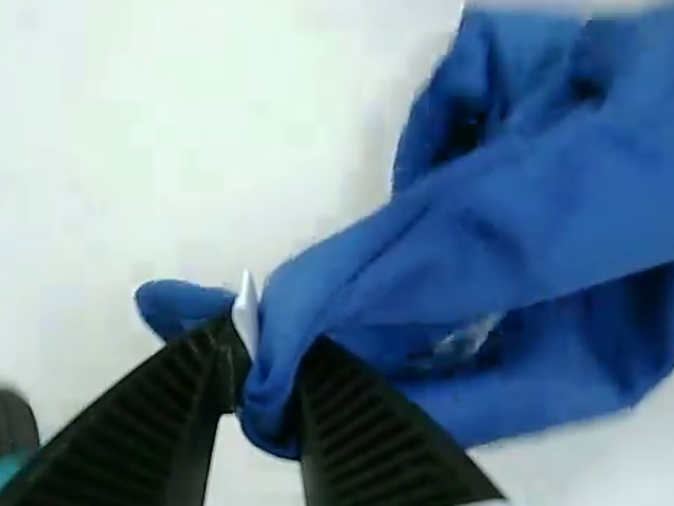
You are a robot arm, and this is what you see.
Between the point at (314, 444) and the point at (295, 152), the lens is nearest to the point at (314, 444).
